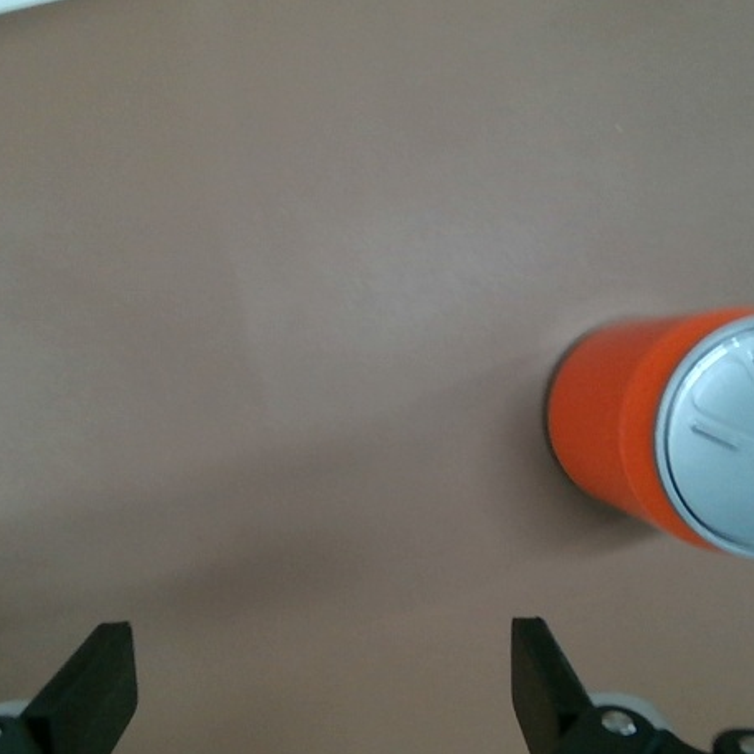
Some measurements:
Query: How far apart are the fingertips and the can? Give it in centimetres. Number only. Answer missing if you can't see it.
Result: 36.5
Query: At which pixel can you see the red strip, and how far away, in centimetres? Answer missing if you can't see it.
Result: missing
